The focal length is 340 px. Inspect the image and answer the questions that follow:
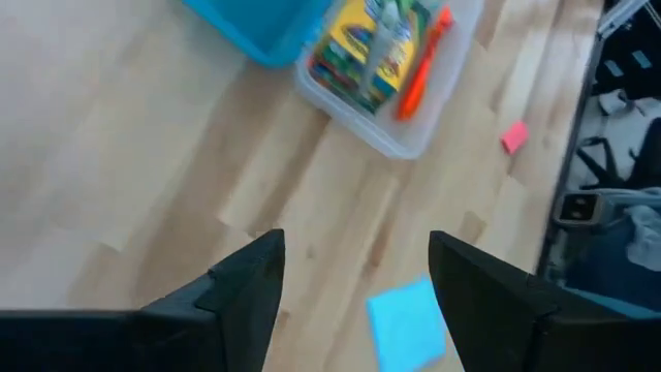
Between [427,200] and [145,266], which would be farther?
[427,200]

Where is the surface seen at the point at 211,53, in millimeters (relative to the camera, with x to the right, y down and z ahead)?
(-94, -105, 256)

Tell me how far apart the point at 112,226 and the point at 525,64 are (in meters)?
0.48

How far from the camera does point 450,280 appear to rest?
0.09m

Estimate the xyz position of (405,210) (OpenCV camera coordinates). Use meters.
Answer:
(0.070, 0.021, 0.326)

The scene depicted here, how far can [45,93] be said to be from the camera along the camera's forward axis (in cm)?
20.9

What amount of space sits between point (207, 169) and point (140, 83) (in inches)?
2.93

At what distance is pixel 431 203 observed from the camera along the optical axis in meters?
0.34

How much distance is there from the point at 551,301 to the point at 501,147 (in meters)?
0.38

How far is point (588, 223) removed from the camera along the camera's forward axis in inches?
15.03

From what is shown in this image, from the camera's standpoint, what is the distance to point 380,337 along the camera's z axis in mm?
300

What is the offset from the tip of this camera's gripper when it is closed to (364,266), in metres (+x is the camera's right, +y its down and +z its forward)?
(0.018, 0.050, 0.192)

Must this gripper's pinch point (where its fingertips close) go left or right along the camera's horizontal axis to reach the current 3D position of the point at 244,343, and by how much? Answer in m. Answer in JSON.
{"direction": "left", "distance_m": 0.028}

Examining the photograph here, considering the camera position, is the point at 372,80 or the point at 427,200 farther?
the point at 427,200

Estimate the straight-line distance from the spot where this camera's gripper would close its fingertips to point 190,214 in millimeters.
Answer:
174

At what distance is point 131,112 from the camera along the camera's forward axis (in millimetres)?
229

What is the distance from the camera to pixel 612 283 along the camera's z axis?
1.05m

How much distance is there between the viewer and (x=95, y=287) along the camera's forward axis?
8.37 inches

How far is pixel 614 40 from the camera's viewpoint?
0.62 m

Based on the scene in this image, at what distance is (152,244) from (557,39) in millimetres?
560

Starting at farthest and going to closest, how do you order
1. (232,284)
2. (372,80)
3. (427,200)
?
(427,200) → (372,80) → (232,284)

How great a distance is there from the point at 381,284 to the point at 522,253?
7.98 inches

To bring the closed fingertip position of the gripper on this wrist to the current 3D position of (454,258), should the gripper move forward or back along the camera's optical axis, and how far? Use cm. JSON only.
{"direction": "back", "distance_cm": 2.2}

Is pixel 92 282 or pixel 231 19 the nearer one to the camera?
pixel 92 282

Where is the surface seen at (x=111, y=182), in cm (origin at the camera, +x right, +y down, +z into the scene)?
(-14.8, -0.4, 22.1)

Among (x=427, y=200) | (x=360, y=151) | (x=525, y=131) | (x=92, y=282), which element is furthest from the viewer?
(x=525, y=131)

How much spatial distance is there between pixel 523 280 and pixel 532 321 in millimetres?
13
